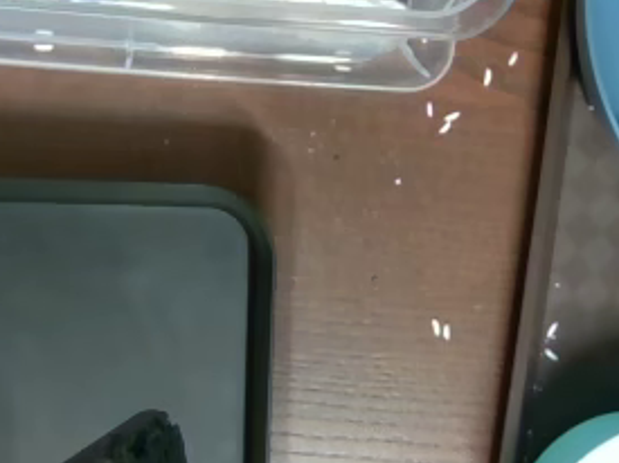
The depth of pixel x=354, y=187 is 28.6 centimeters.
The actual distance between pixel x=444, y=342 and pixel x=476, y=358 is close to 1.5 centimeters.
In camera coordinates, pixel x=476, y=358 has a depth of 29.4 centimeters.
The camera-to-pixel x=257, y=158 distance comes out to 28.4 centimeters.
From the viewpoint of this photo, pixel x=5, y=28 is 27.1 centimeters away.
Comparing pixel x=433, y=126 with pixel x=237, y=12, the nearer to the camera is pixel x=237, y=12.
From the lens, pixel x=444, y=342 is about 29.3 centimeters away.
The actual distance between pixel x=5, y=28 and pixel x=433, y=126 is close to 15.8 centimeters.
